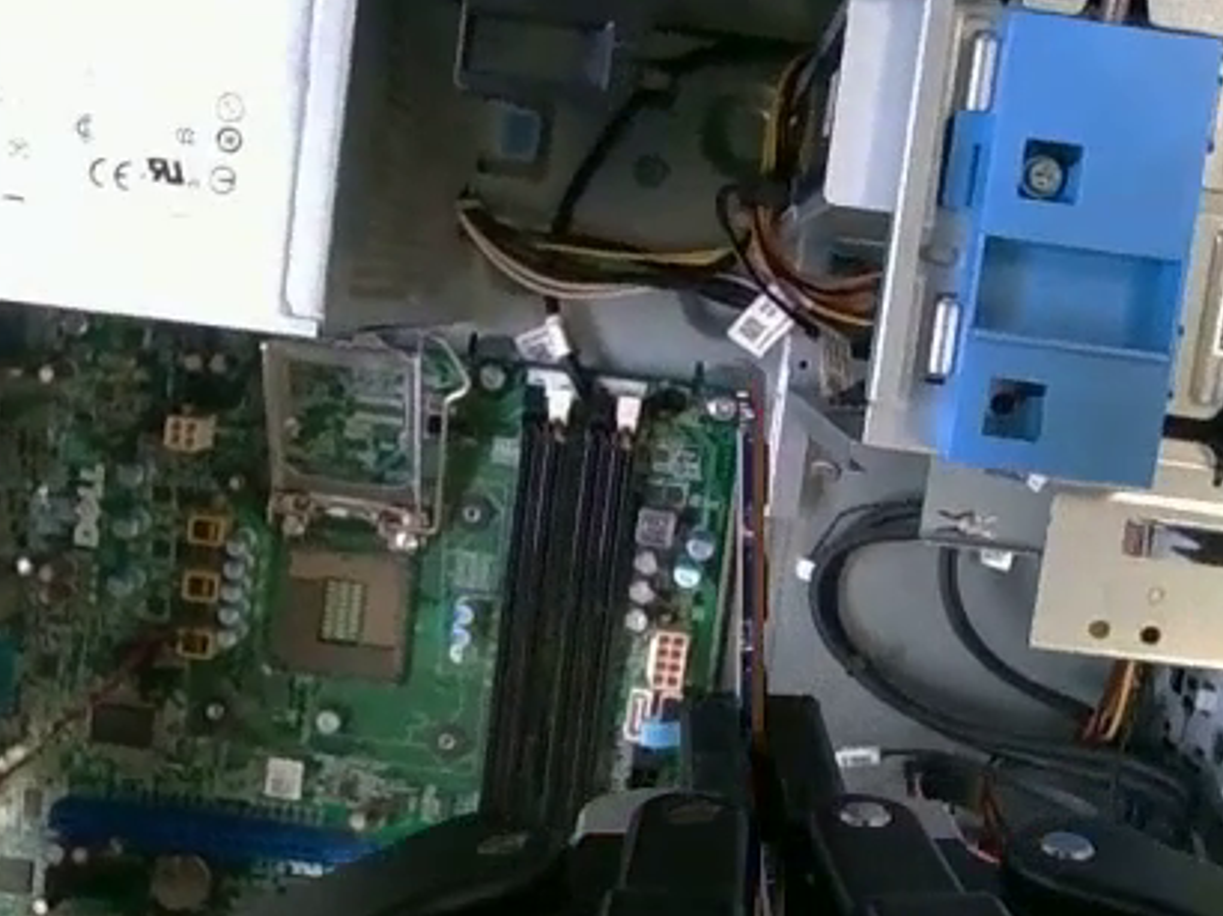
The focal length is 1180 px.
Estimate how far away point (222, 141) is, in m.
0.221
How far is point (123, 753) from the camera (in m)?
0.378
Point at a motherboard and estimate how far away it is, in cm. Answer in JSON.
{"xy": [353, 592], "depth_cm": 37.2}
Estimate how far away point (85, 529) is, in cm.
37.1
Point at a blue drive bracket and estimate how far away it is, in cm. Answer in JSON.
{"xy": [1075, 180], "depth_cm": 21.3}
